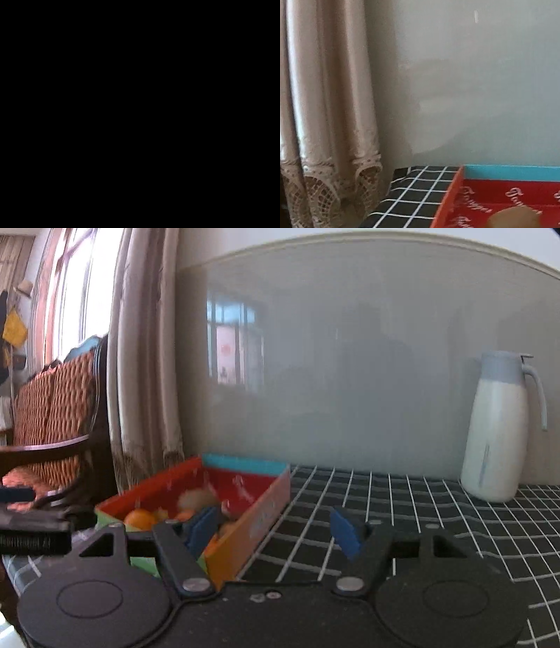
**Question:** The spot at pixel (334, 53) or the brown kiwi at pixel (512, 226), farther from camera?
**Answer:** spot at pixel (334, 53)

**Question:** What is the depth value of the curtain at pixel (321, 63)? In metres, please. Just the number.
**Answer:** 0.568

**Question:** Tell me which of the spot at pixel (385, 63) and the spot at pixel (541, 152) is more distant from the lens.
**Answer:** spot at pixel (385, 63)

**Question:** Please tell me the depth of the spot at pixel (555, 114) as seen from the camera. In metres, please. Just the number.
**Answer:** 0.539

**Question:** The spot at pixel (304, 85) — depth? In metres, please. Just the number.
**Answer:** 0.531

